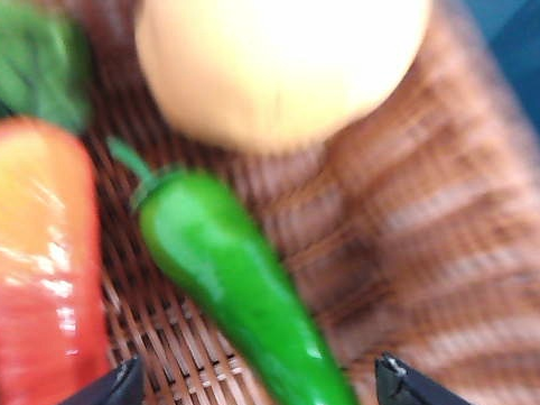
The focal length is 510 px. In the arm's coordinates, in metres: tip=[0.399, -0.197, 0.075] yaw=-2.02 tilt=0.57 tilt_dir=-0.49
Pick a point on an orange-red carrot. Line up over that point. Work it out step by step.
Orange-red carrot: at (27, 264)
Where the gripper would land: (259, 373)
Error right in the image ≈ -0.069 m
Error up in the image ≈ 0.033 m
Image right, in the arm's axes = (cos(yaw), sin(yaw)) = (cos(-2.02), sin(-2.02)) = (-0.434, -0.901)
Image up, in the arm's axes = (-sin(yaw), cos(yaw)) = (0.901, -0.434)
Move = error right × image right + error up × image up = -0.069 × (-0.434, -0.901) + 0.033 × (0.901, -0.434) = (0.060, 0.048) m
New position = tip + move = (0.399, -0.197) + (0.060, 0.048) = (0.459, -0.149) m
Length of the move = √(0.060² + 0.048²) = 0.077 m
Lined up before the move (within 0.02 m)? 0.077 ≥ 0.02, so no
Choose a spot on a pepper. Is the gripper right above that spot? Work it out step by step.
Pepper: at (250, 320)
Where the gripper would land: (259, 373)
Error right in the image ≈ -0.003 m
Error up in the image ≈ 0.016 m
Image right, in the arm's axes = (cos(yaw), sin(yaw)) = (cos(-2.02), sin(-2.02)) = (-0.434, -0.901)
Image up, in the arm's axes = (-sin(yaw), cos(yaw)) = (0.901, -0.434)
Move = error right × image right + error up × image up = -0.003 × (-0.434, -0.901) + 0.016 × (0.901, -0.434) = (0.016, -0.004) m
New position = tip + move = (0.399, -0.197) + (0.016, -0.004) = (0.415, -0.201) m
Length of the move = √(0.016² + (-0.004)²) = 0.016 m
Lined up (within 0.02 m)? 0.016 < 0.02, so yes
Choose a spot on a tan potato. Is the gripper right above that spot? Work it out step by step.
Tan potato: at (280, 61)
Where the gripper would land: (259, 373)
Error right in the image ≈ 0.006 m
Error up in the image ≈ 0.085 m
Image right, in the arm's axes = (cos(yaw), sin(yaw)) = (cos(-2.02), sin(-2.02)) = (-0.434, -0.901)
Image up, in the arm's axes = (-sin(yaw), cos(yaw)) = (0.901, -0.434)
Move = error right × image right + error up × image up = 0.006 × (-0.434, -0.901) + 0.085 × (0.901, -0.434) = (0.074, -0.042) m
New position = tip + move = (0.399, -0.197) + (0.074, -0.042) = (0.473, -0.239) m
Length of the move = √(0.074² + (-0.042)²) = 0.085 m
Lined up (within 0.02 m)? 0.085 ≥ 0.02, so no
